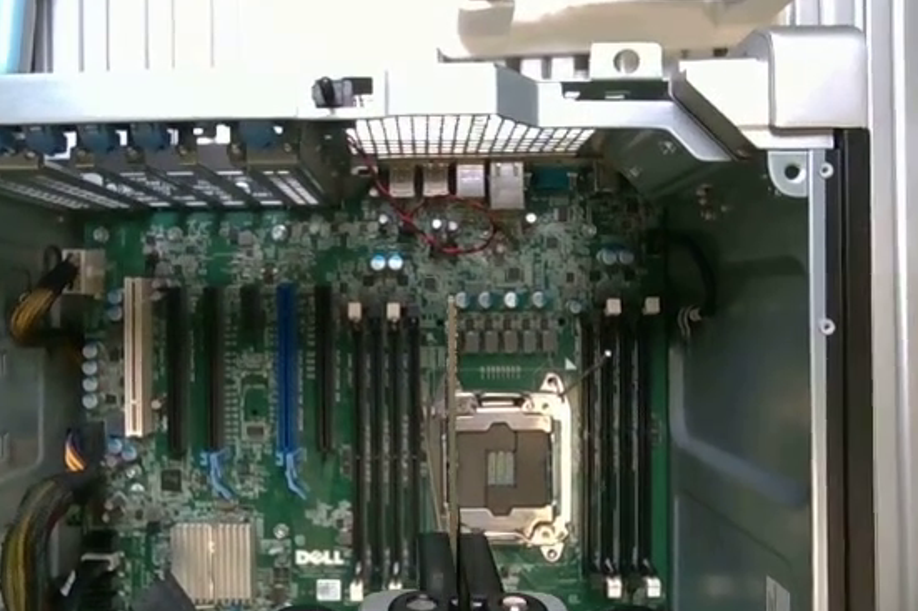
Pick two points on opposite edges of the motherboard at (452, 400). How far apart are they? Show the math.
Physical size ≈ 32.1 cm
Endpoints: (87, 419), (664, 389)
Apparent size = √((664 - 87)² + (419 - 389)²) = 578 px
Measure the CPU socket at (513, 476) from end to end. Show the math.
Physical size ≈ 8.1 cm
Endpoints: (513, 393), (513, 541)
Apparent size = 541 - 393 = 148 px
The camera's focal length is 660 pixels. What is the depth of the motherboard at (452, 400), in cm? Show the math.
Depth = focal length · physical size / apparent size = 660 · 32.1 / 578 = 36.7 cm
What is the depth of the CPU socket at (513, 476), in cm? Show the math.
Depth = focal length · physical size / apparent size = 660 · 8.1 / 148 = 36.1 cm
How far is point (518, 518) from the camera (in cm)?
35.8
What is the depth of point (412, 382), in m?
0.362
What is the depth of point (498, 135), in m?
0.294
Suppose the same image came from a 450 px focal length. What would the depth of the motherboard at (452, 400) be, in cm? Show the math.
Depth = focal length · physical size / apparent size = 450 · 32.1 / 578 = 25.0 cm
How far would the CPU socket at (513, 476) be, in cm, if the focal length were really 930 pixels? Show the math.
Depth = focal length · physical size / apparent size = 930 · 8.1 / 148 = 50.9 cm
